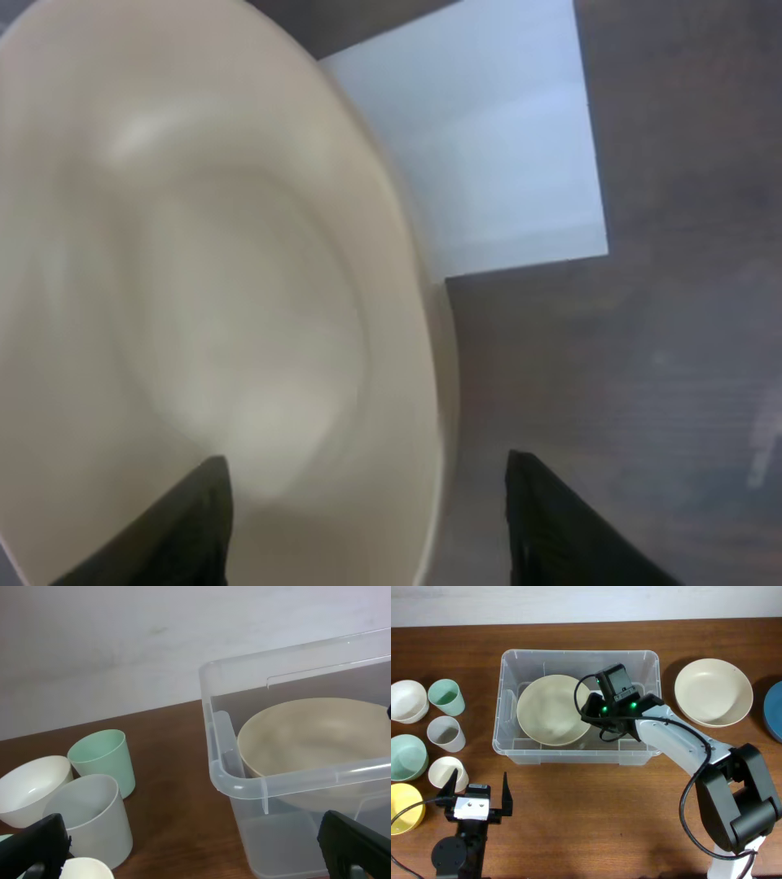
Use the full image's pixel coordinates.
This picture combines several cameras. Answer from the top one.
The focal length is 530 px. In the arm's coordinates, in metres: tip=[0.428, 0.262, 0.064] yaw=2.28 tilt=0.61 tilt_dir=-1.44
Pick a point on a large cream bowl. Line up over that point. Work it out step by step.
Large cream bowl: pixel (166, 277)
Going straight down, the gripper lands at: (476, 387)
Gap right in the picture ≈ -0.113 m
Gap up in the picture ≈ 0.028 m
Picture right, in the arm's axes = (cos(yaw), sin(yaw)) = (cos(2.28), sin(2.28)) = (-0.651, 0.759)
Picture up, in the arm's axes = (-sin(yaw), cos(yaw)) = (-0.759, -0.651)
Move = gap right * picture right + gap up * picture up = -0.113 * (-0.651, 0.759) + 0.028 * (-0.759, -0.651) = (0.052, -0.104) m
Target = tip + move = (0.428, 0.262) + (0.052, -0.104) = (0.480, 0.158) m
Distance to move = sqrt(0.052^2 + (-0.104)^2) = 0.116 m
Lined up already (within 0.02 m)? 0.116 >= 0.02, so no
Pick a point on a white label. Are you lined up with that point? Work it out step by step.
White label: pixel (491, 148)
Going straight down, the gripper lands at: (476, 387)
Gap right in the picture ≈ 0.002 m
Gap up in the picture ≈ 0.068 m
Picture right, in the arm's axes = (cos(yaw), sin(yaw)) = (cos(2.28), sin(2.28)) = (-0.651, 0.759)
Picture up, in the arm's axes = (-sin(yaw), cos(yaw)) = (-0.759, -0.651)
Move = gap right * picture right + gap up * picture up = 0.002 * (-0.651, 0.759) + 0.068 * (-0.759, -0.651) = (-0.053, -0.043) m
Target = tip + move = (0.428, 0.262) + (-0.053, -0.043) = (0.375, 0.219) m
Distance to move = sqrt((-0.053)^2 + (-0.043)^2) = 0.068 m
Lined up (within 0.02 m)? 0.068 >= 0.02, so no
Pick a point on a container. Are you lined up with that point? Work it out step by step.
Container: pixel (246, 310)
Going straight down, the gripper lands at: (476, 387)
Gap right in the picture ≈ -0.077 m
Gap up in the picture ≈ 0.018 m
Picture right, in the arm's axes = (cos(yaw), sin(yaw)) = (cos(2.28), sin(2.28)) = (-0.651, 0.759)
Picture up, in the arm's axes = (-sin(yaw), cos(yaw)) = (-0.759, -0.651)
Move = gap right * picture right + gap up * picture up = -0.077 * (-0.651, 0.759) + 0.018 * (-0.759, -0.651) = (0.036, -0.070) m
Target = tip + move = (0.428, 0.262) + (0.036, -0.070) = (0.464, 0.192) m
Distance to move = sqrt(0.036^2 + (-0.070)^2) = 0.079 m
Lined up (within 0.02 m)? 0.079 >= 0.02, so no
